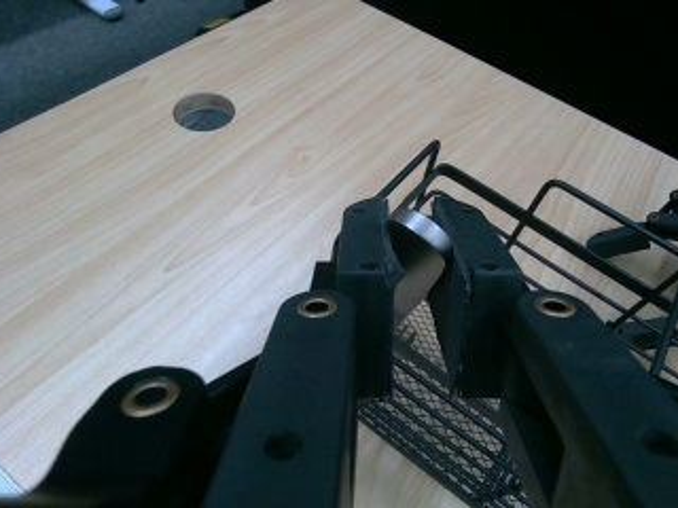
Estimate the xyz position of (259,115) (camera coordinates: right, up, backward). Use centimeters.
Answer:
(-6.6, 11.7, -39.6)

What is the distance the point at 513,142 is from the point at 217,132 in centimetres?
25.5

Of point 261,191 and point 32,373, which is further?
point 261,191

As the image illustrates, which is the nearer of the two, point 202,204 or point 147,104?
point 202,204

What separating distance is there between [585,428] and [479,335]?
0.108ft

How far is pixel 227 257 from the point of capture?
0.314 metres

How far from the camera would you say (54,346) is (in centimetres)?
27.4

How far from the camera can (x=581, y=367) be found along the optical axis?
0.060 m

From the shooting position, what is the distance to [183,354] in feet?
0.900

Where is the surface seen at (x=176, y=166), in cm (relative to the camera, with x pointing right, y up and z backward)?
(-12.0, 6.6, -35.7)

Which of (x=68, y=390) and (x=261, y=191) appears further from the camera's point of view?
(x=261, y=191)

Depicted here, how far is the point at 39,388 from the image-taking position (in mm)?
260

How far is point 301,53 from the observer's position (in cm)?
45.0

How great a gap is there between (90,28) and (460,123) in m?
1.589

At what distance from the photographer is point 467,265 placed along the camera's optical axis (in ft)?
0.281

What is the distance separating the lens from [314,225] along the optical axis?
13.10 inches

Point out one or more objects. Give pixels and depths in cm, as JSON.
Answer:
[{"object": "flat metal utensil handle", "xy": [414, 233], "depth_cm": 9.8}]

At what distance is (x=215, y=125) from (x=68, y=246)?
0.145 metres
